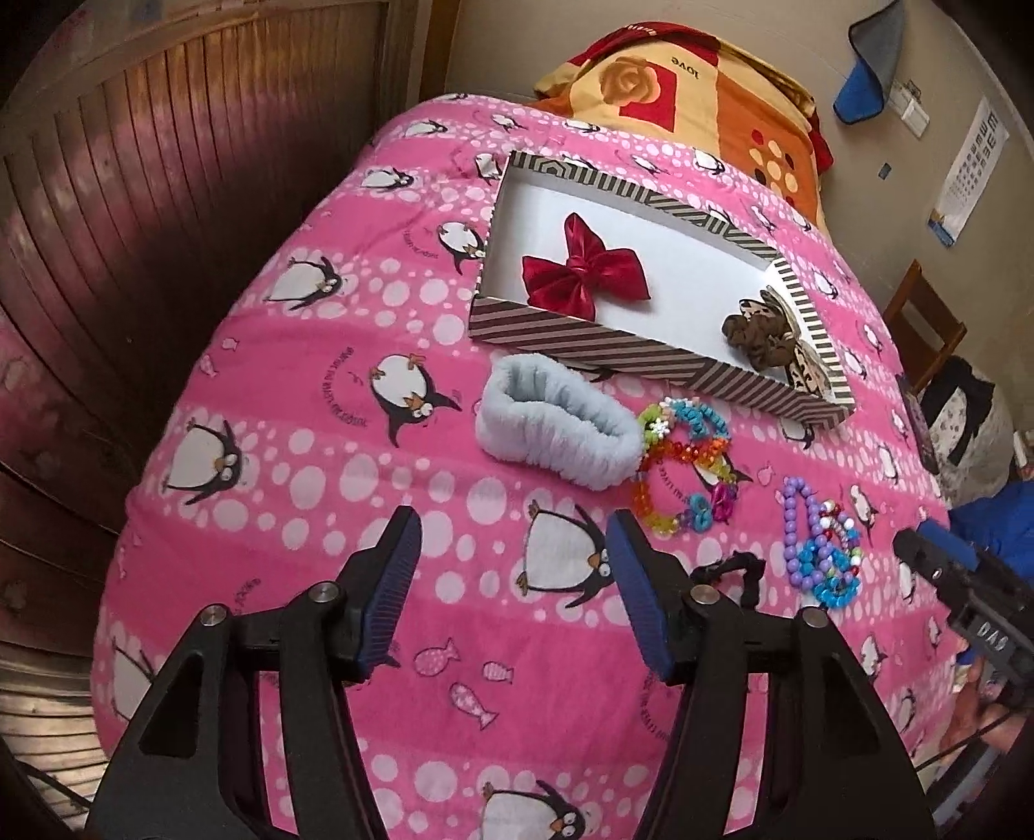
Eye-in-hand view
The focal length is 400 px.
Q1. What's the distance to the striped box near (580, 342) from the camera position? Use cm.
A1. 22.6 centimetres

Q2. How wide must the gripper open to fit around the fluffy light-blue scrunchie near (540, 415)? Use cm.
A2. 4.6 centimetres

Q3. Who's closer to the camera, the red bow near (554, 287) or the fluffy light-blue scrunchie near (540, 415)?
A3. The fluffy light-blue scrunchie

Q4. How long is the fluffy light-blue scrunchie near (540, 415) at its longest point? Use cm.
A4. 7.3 centimetres

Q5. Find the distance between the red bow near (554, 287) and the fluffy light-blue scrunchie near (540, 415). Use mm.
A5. 119 millimetres

